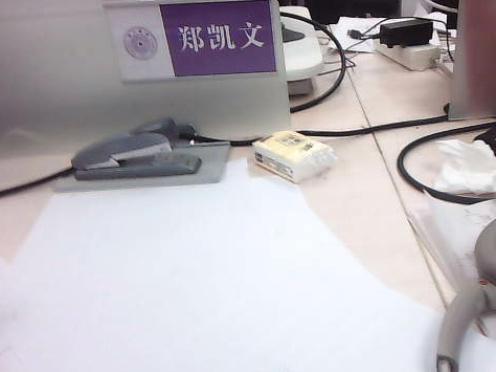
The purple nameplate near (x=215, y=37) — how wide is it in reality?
About 0.078 m
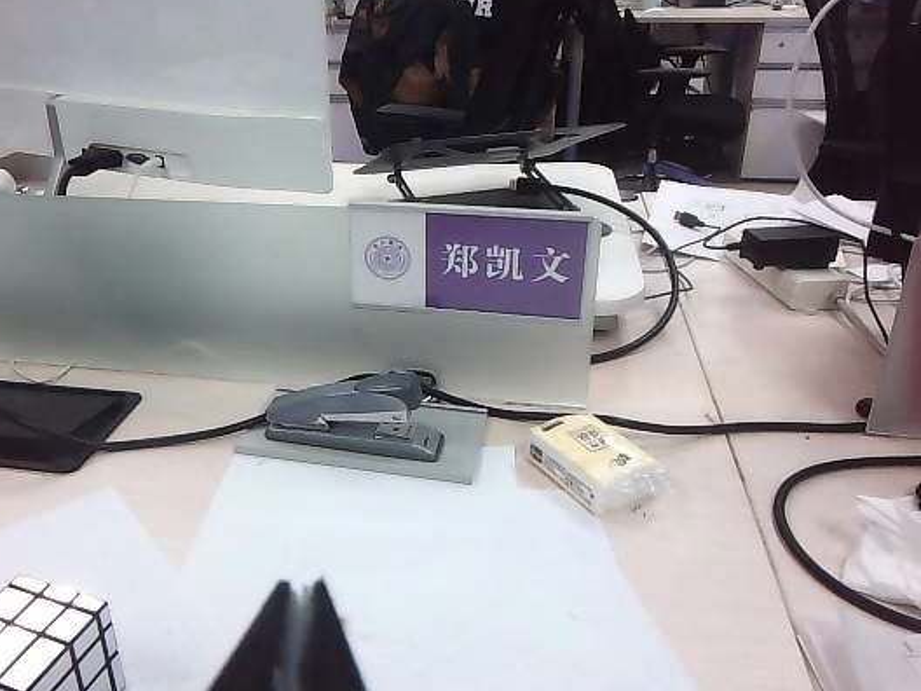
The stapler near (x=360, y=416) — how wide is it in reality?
About 0.052 m
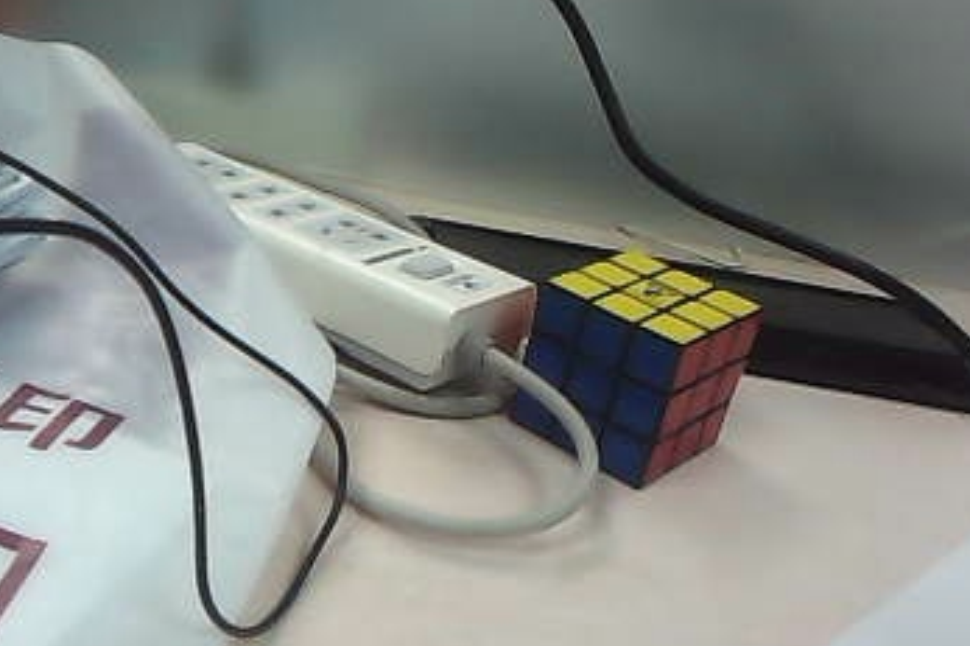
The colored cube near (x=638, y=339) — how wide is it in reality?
About 0.074 m
